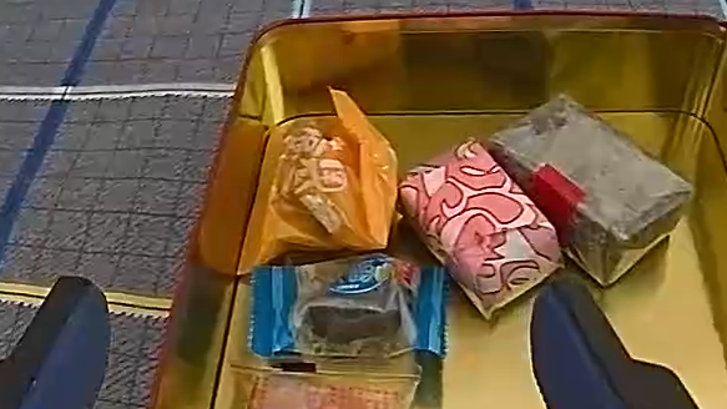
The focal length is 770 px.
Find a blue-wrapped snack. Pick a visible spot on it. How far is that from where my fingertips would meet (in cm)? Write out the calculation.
Where the fingertips would meet: pixel (319, 293), depth ~ 13.1 cm
Blue-wrapped snack: pixel (370, 306), depth ~ 21.1 cm
Ahead = object depth - fingertip depth = 21.1 - 13.1 = 8.0 cm
Right of the fingertips ~ 1.4 cm
Down from the fingertips ~ 2.5 cm
Total distance = sqrt(ahead**2 + right**2 + down**2) = sqrt(8.0**2 + 1.4**2 + 2.5**2) = 8.5 cm
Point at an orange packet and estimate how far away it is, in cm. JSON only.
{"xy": [328, 200], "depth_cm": 23.4}
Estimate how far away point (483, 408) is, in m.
0.21
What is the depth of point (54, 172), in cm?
30.2
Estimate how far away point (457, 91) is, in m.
0.29
